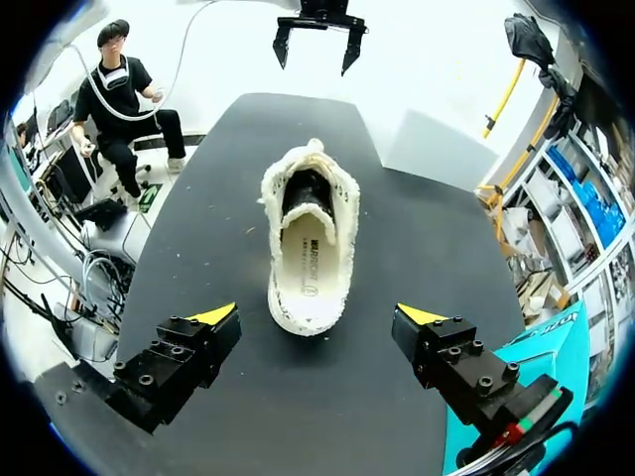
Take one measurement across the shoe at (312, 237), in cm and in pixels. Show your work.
Physical span ≈ 7.7 cm
Endpoints: (269, 234), (355, 240)
Span in the image = √((355 − 269)² + (240 − 234)²) = 86 px
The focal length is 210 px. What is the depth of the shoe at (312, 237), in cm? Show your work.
Depth = focal length × physical span / span in the image = 210 × 7.7 / 86 = 18.8 cm
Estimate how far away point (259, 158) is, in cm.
34.8
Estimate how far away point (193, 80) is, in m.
1.071
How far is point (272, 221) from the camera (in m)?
0.178
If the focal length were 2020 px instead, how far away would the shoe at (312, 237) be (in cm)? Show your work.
Depth = focal length × physical span / span in the image = 2020 × 7.7 / 86 = 180.9 cm
